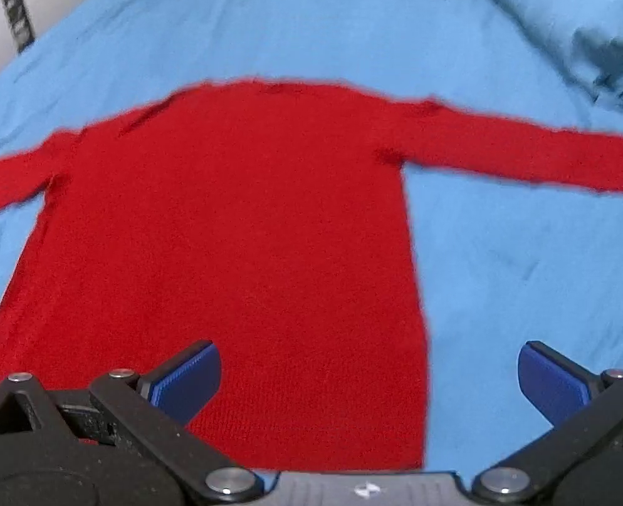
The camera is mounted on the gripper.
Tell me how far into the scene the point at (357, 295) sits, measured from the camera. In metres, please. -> 0.411 m
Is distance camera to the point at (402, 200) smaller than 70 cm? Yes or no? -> yes
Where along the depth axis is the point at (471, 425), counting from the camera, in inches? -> 13.2 in
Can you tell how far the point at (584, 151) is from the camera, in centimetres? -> 51.5 cm
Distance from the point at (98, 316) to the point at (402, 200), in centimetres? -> 33.2 cm
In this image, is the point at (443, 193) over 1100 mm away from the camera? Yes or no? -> no
